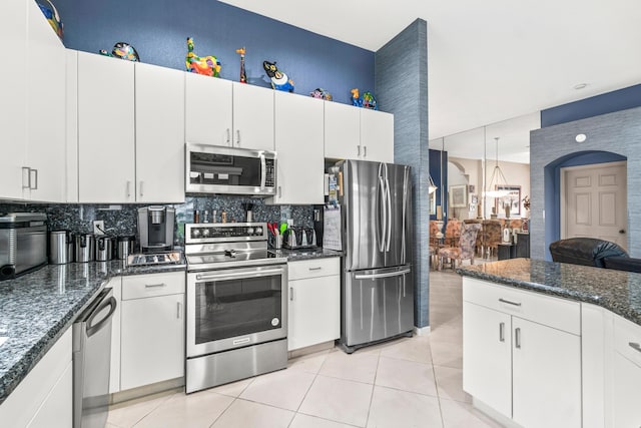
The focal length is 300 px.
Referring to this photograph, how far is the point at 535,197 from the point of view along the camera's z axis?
581cm

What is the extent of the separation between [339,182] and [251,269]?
1092 mm

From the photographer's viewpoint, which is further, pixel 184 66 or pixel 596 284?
pixel 184 66

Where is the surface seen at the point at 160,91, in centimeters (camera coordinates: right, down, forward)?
(-119, -91, 224)

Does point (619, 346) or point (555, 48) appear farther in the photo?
point (555, 48)

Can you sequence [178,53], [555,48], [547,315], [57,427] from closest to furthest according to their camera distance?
[57,427] < [547,315] < [178,53] < [555,48]

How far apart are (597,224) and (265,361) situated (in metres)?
6.33

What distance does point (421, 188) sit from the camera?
3.03 meters

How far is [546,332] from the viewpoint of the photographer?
1438 millimetres

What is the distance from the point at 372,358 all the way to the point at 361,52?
3306 mm

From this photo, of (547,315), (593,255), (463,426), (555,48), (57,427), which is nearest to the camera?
(57,427)

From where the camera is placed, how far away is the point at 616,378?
118 cm

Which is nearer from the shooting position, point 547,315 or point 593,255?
point 547,315

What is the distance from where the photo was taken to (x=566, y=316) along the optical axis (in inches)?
53.7

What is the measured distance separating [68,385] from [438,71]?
15.4 feet

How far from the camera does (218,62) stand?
277 cm

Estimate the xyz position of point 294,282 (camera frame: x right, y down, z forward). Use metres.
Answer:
(-0.21, 0.56, 2.47)

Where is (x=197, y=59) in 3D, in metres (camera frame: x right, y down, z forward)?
(-1.02, -1.28, 2.50)

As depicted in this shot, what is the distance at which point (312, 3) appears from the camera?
281 centimetres

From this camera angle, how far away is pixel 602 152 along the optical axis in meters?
5.17

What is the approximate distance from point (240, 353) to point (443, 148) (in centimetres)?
802

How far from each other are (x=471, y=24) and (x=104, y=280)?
3831mm

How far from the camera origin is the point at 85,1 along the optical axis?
2316 mm
